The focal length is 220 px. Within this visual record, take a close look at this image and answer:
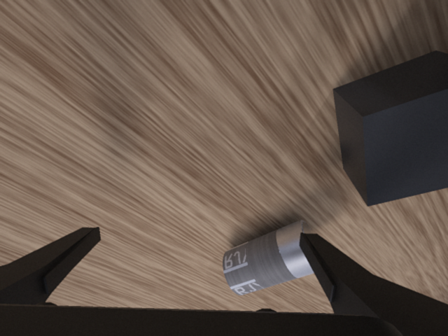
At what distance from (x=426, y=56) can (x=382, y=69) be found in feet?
0.039

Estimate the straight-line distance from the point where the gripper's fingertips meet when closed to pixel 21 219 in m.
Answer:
0.111

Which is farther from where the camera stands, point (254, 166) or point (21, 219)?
point (21, 219)

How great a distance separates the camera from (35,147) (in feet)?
0.322

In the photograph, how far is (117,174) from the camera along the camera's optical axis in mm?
107

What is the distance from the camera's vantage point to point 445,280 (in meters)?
0.164

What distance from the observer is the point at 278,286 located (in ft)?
0.573

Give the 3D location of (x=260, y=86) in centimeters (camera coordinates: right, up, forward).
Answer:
(1.3, 2.9, 8.0)

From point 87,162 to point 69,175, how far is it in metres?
0.015

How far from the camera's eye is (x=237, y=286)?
0.400 feet

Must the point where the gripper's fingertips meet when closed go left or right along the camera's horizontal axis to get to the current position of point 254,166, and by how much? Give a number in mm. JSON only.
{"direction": "right", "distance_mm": 25}

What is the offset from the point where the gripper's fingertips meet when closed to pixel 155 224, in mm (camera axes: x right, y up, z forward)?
(-29, -3, 32)

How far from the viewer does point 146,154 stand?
9.9 centimetres

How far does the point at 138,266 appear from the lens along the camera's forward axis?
15.9 cm

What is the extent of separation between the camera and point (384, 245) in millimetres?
138

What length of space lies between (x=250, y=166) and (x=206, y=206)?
3.4 centimetres

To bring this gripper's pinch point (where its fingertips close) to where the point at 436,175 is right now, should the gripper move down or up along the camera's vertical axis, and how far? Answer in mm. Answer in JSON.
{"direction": "up", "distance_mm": 27}

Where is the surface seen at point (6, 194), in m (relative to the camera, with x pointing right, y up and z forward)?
(-0.113, -0.014, 0.117)

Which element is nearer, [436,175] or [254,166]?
[436,175]

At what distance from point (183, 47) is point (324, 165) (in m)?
0.075

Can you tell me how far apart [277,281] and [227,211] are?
44 mm

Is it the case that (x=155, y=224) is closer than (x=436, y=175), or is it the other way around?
(x=436, y=175)

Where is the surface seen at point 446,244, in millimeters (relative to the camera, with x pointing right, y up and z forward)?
(135, -47, 137)

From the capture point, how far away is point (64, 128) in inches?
3.62

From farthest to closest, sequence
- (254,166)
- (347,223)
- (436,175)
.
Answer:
(347,223), (254,166), (436,175)

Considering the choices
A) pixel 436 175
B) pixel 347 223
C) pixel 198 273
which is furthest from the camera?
pixel 198 273

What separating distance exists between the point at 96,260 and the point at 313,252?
5.73 inches
